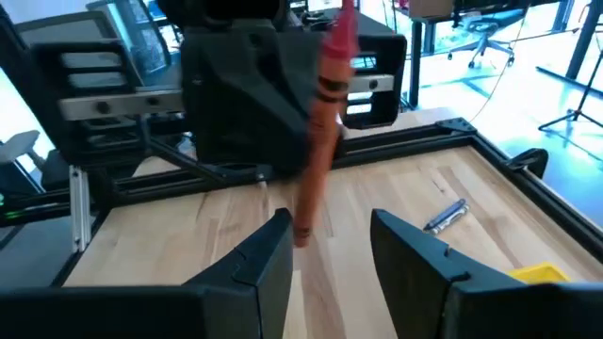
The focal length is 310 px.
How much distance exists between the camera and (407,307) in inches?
3.00

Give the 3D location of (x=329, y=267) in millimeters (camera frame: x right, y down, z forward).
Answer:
(30, 134, 416)

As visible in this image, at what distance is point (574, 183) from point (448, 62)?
2.15m

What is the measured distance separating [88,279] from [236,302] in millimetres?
543

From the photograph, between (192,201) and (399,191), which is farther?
(192,201)

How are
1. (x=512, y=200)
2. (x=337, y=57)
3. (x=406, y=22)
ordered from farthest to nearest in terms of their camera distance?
(x=406, y=22), (x=512, y=200), (x=337, y=57)

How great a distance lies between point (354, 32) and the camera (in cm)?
6.9

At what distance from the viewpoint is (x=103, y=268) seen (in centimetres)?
46.9

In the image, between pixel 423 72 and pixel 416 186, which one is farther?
pixel 423 72

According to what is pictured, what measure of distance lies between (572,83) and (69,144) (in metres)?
3.50

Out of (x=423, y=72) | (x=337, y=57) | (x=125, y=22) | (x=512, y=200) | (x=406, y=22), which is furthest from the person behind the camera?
(x=423, y=72)

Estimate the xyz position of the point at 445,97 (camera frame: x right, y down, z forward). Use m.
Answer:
(1.235, -0.649, 2.733)

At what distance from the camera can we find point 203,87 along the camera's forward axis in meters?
0.13

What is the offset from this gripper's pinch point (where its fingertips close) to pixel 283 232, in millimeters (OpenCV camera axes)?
(-17, -1, -26)

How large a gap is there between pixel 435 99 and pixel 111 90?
2929mm

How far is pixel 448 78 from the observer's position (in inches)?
119.72

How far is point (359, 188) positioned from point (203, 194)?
0.30 m

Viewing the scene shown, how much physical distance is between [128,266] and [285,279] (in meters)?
0.48

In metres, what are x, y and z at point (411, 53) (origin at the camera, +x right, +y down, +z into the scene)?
(0.838, -0.942, 2.459)

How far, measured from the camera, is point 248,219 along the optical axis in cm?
51.7

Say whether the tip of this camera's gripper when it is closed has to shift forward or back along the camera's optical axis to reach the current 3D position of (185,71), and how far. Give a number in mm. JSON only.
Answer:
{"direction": "forward", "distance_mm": 20}

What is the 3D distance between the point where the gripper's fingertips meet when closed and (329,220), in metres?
0.39

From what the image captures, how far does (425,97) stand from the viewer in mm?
2797

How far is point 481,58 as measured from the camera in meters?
3.35

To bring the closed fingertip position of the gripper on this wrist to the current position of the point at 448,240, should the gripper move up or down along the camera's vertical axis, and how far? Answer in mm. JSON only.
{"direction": "down", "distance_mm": 80}

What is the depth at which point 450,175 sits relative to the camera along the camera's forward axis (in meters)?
0.54

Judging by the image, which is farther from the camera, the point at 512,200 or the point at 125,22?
the point at 125,22
